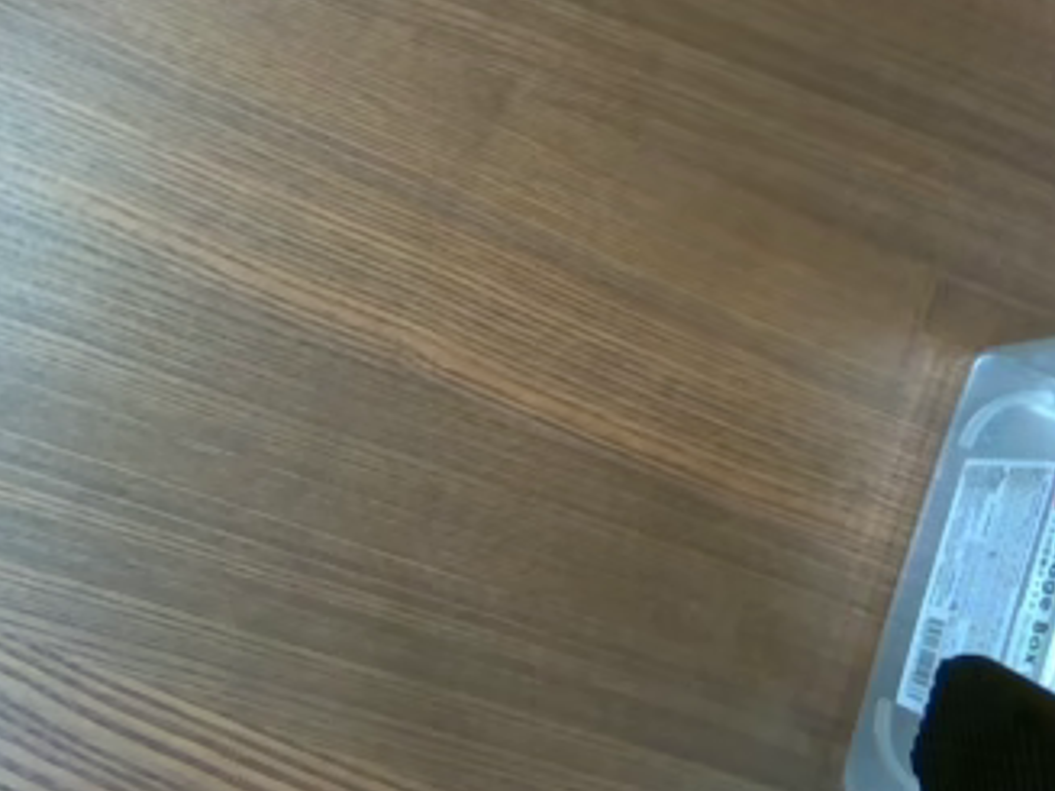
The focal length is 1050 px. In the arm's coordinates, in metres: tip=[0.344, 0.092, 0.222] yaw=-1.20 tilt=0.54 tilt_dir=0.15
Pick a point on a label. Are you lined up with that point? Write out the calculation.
Label: pixel (1017, 511)
Going straight down, the gripper lands at: (334, 494)
Gap right in the picture: about 0.193 m
Gap up in the picture: about -0.002 m
Picture right, in the arm's axes = (cos(yaw), sin(yaw)) = (cos(-1.20), sin(-1.20)) = (0.362, -0.932)
Picture up, in the arm's axes = (-sin(yaw), cos(yaw)) = (0.932, 0.362)
Move = gap right * picture right + gap up * picture up = 0.193 * (0.362, -0.932) + (-0.002) * (0.932, 0.362) = (0.068, -0.181) m
Target = tip + move = (0.344, 0.092) + (0.068, -0.181) = (0.412, -0.089) m
Length of the move = sqrt(0.068^2 + (-0.181)^2) = 0.193 m
Lined up (within 0.02 m)? 0.193 >= 0.02, so no
